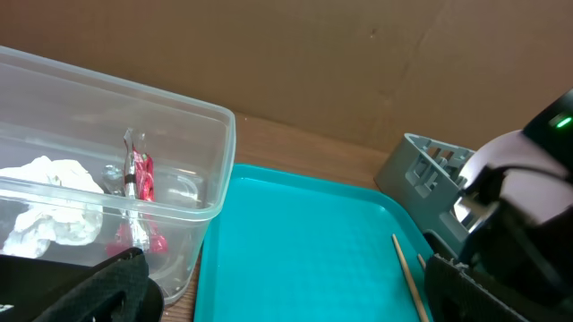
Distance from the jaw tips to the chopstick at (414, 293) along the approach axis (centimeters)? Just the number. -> 15.9
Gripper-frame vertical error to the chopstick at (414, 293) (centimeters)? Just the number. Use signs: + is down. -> 20.8
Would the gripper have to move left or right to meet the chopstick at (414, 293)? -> right
